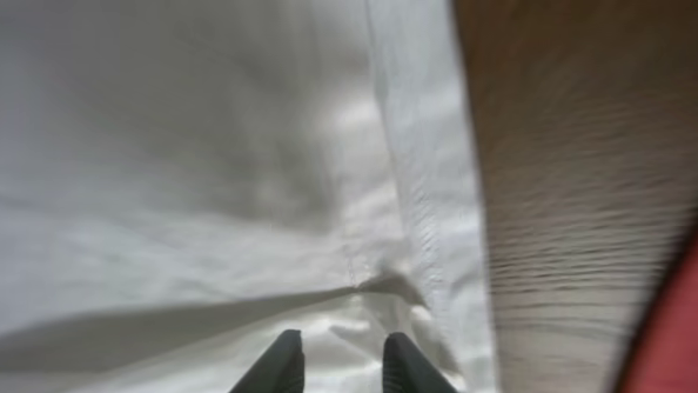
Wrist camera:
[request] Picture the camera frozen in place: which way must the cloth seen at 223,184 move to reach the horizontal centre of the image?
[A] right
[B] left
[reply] [A]
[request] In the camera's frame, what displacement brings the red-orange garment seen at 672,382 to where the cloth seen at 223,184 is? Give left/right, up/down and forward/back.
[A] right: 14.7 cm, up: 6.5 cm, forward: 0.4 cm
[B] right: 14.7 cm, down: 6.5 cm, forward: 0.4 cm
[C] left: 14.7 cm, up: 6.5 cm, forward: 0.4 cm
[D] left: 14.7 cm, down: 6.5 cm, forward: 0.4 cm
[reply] [C]
